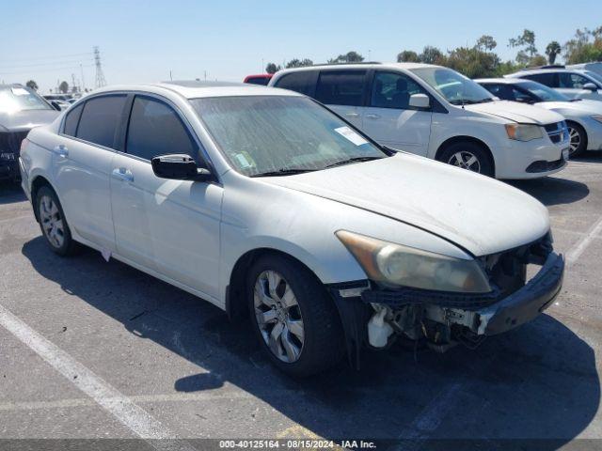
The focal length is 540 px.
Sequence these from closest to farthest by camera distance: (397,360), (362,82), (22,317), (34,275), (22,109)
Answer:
(397,360)
(22,317)
(34,275)
(362,82)
(22,109)

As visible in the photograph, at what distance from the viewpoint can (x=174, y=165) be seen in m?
3.26

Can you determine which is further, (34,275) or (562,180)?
(562,180)

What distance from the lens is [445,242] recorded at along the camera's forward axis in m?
2.66

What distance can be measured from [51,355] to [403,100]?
226 inches

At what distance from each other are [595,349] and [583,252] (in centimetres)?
197

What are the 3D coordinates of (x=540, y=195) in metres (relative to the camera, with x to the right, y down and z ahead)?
(3.29, -0.41, 7.37)

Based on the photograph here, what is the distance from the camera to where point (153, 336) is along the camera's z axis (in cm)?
369

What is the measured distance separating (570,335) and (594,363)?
13.5 inches

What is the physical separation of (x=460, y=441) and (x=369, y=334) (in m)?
0.66

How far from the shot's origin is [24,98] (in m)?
9.95

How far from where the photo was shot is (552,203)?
695cm

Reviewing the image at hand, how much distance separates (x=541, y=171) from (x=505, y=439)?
17.3 ft

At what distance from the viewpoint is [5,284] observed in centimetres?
469

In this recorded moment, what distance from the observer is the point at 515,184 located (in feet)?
27.1

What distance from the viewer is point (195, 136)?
11.6 feet

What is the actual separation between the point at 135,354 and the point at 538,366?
2.50 metres

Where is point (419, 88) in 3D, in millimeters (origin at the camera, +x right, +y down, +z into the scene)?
(1641, -1887, 7402)

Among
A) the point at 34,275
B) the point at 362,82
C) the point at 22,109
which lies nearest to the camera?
the point at 34,275

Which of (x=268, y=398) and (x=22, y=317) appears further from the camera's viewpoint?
(x=22, y=317)

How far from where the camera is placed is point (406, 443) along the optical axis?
260cm

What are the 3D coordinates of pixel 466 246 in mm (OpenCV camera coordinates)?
(818, 105, 2660)

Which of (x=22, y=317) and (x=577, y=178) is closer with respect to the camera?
(x=22, y=317)
